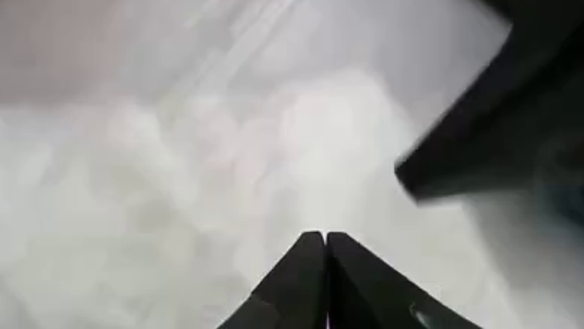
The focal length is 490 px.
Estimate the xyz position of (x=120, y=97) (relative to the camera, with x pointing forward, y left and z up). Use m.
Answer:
(0.261, 0.094, 0.036)

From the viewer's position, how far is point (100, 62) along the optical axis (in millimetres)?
267

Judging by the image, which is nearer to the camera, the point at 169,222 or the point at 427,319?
the point at 427,319

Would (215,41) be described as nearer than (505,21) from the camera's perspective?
Yes

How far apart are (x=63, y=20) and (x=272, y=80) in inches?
5.09

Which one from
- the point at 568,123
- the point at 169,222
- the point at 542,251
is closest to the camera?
the point at 568,123

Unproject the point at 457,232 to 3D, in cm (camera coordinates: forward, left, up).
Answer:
(32.5, -11.0, -4.6)

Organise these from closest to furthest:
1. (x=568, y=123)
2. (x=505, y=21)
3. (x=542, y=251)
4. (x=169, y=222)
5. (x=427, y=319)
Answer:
(x=427, y=319) < (x=568, y=123) < (x=169, y=222) < (x=542, y=251) < (x=505, y=21)

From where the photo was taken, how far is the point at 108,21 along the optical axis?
0.284 metres

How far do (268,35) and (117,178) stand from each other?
0.530 feet

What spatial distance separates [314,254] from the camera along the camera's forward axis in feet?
0.302

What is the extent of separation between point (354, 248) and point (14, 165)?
0.596 feet

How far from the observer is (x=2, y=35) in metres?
0.246

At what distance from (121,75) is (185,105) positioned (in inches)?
1.53

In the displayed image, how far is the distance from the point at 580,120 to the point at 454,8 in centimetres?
40.0

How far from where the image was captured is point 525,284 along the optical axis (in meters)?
0.331

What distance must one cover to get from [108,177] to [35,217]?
38mm

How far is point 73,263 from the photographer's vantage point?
20.3 centimetres

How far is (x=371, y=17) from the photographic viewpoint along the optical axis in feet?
1.352

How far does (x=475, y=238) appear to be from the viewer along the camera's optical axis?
13.03 inches

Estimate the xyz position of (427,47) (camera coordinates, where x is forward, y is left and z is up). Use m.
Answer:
(0.427, -0.118, 0.102)

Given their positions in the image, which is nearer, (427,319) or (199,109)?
(427,319)

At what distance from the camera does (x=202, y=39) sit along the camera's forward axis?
1.023ft
